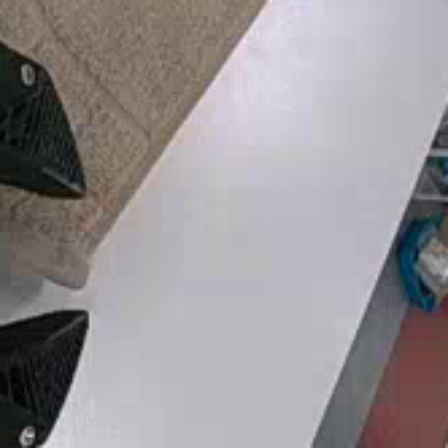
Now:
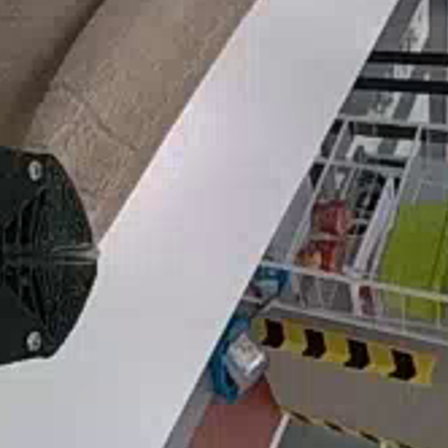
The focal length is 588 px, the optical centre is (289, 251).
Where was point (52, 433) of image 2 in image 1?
[157, 370]
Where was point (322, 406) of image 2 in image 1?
out of view
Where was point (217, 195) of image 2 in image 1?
[367, 1]
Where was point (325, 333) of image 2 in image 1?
out of view
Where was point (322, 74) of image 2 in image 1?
out of view
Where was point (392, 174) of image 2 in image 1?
out of view
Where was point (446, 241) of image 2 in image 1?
out of view
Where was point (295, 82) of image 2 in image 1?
out of view
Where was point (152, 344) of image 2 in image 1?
[299, 231]
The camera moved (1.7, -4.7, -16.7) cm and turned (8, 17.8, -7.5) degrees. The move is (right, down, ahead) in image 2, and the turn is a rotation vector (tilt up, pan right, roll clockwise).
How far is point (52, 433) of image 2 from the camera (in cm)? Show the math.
In image 1: (157, 370)
Lens distortion: small
Corrected for the turn = (157, 370) rotated by (-8, -17.8, 7.5) degrees = (-91, 447)
Disparity in x = -91 - 52 = -143 px
Pixels from centre = -91 - 289 = -380 px
Depth = (focal length * move right - pixels from centre * move ahead) / disparity = (588 * 1.7 - (-380) * (-16.7)) / (-143) = (999.6 - 6346) / (-143) = -5346.4 / (-143) = 37.4 cm
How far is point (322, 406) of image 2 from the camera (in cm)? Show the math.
In image 1: out of view, so can't triangulate
Depth: about 285.3 cm
